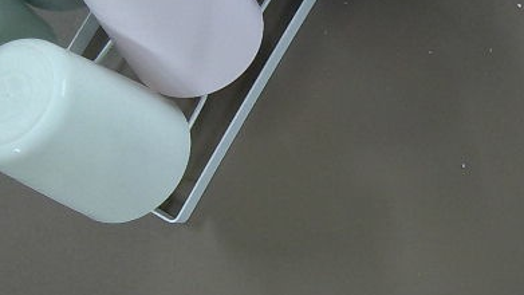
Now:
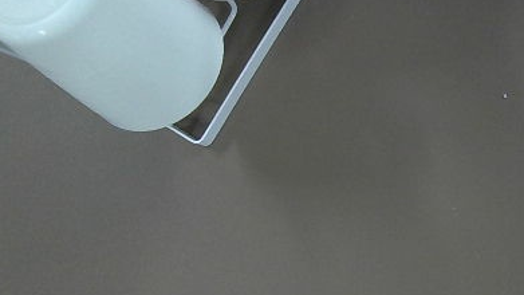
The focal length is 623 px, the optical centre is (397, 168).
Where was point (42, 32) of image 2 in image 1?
[17, 150]
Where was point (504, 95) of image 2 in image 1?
[462, 165]
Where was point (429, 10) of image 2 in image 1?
[389, 86]
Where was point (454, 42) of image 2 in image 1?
[414, 115]
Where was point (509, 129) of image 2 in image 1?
[469, 196]
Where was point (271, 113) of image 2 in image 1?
[243, 189]
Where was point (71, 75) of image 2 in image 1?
[46, 182]
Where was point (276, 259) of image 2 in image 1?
out of view
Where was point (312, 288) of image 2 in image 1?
out of view
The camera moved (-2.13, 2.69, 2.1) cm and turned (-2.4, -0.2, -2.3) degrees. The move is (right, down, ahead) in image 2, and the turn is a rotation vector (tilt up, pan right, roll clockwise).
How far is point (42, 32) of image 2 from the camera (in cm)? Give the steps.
Same point in image 1: (17, 150)
Lens distortion: small
Without the rotation = (17, 150) rotated by (2.4, 0.2, 2.3) degrees = (21, 109)
Shift in y = 109 - 32 = 77 px
Pixels from centre = 109 - 168 = -59 px
Depth = (focal length * move down - pixels from centre * move ahead) / shift = (623 * 2.69 - (-59) * 2.1) / 77 = (1675.87 - (-123.9)) / 77 = 1799.77 / 77 = 23.4 cm
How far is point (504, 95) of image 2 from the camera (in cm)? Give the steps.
Same point in image 1: (462, 165)
Lens distortion: small
Without the rotation = (462, 165) rotated by (2.4, 0.2, 2.3) degrees = (465, 142)
Shift in y = 142 - 95 = 47 px
Pixels from centre = 142 - 168 = -26 px
Depth = (focal length * move down - pixels from centre * move ahead) / shift = (623 * 2.69 - (-26) * 2.1) / 47 = (1675.87 - (-54.6)) / 47 = 1730.47 / 47 = 36.8 cm
